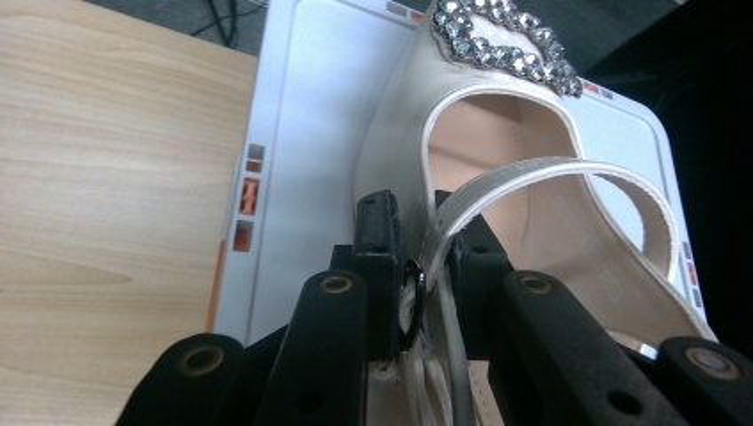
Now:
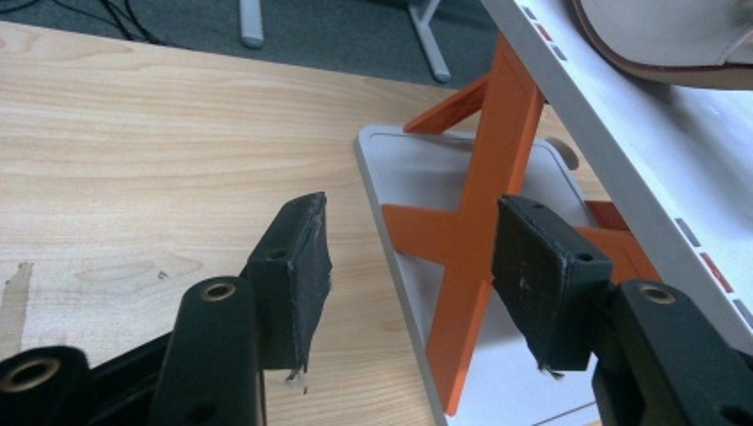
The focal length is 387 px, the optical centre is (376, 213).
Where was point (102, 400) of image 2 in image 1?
on the gripper
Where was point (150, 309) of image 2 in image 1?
out of view
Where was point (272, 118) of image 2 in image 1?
[151, 106]
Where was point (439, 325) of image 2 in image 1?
hidden
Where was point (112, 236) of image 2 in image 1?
out of view
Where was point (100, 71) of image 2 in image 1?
out of view
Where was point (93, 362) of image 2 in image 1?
out of view
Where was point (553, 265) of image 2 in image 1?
on the gripper
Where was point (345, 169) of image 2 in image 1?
[211, 184]
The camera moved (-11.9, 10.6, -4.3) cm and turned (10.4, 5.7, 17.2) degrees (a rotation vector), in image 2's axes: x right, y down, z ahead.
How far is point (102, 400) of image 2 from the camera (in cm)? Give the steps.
Match in image 1: it moves with the camera, so can't triangulate
Depth by eye ≈ 6.0 cm
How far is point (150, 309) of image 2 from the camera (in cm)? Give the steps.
Match in image 1: out of view, so can't triangulate
Depth by eye ≈ 20.6 cm
